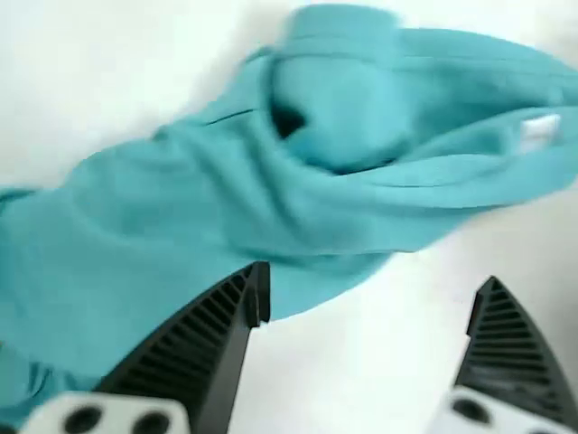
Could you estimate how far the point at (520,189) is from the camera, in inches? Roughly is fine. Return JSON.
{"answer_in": 7}
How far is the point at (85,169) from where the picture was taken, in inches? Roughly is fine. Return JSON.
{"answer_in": 8}
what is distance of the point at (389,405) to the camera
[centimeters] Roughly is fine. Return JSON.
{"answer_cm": 25}
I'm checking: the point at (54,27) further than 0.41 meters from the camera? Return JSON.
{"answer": false}
